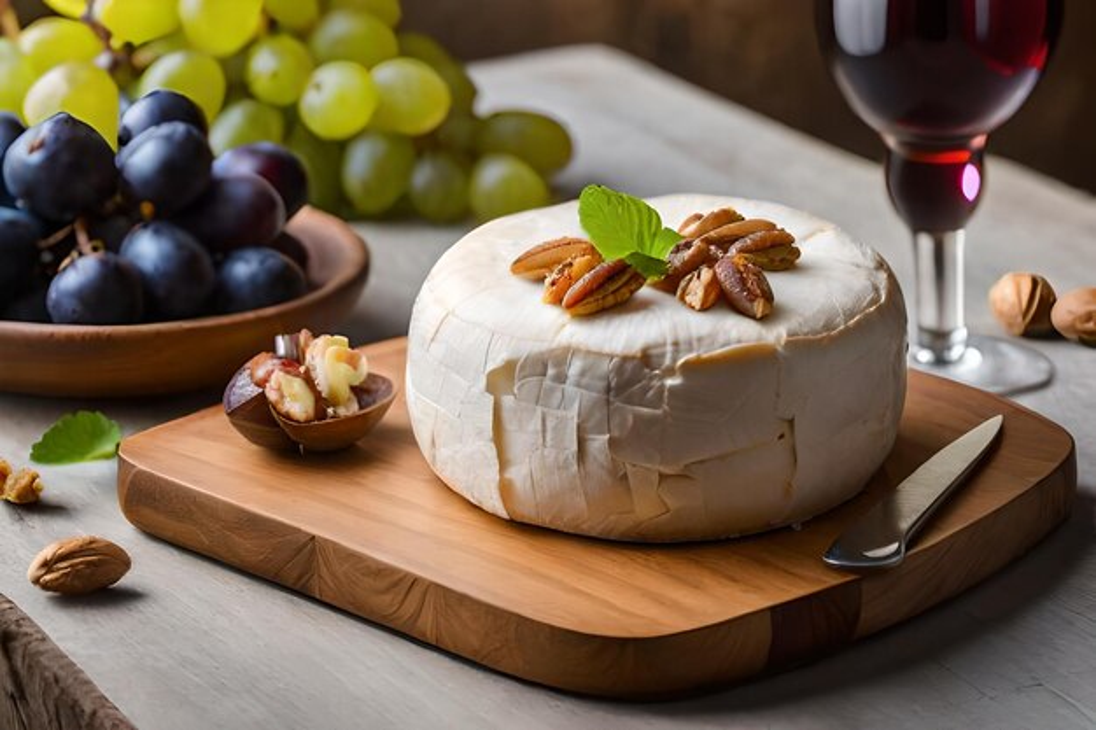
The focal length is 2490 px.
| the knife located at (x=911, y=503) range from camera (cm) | 61 |
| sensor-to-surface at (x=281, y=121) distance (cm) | 88 |
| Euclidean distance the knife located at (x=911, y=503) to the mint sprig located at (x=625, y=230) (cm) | 10 |
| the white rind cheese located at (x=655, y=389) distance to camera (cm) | 59 |
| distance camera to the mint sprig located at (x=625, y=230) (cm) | 62 |
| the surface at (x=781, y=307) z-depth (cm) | 61 |
